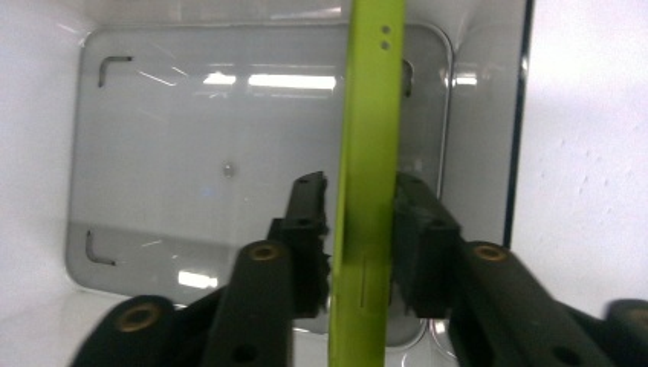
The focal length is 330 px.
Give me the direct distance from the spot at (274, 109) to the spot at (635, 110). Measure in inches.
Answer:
About 6.5 inches.
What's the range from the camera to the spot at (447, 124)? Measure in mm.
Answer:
Roughly 161 millimeters.
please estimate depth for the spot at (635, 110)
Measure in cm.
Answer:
Estimated at 14.4 centimeters.
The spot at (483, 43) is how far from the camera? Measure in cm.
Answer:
15.6 centimeters from the camera.
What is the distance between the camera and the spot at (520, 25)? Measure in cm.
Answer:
Close to 15.3 centimeters.
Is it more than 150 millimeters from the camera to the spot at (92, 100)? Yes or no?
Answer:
yes
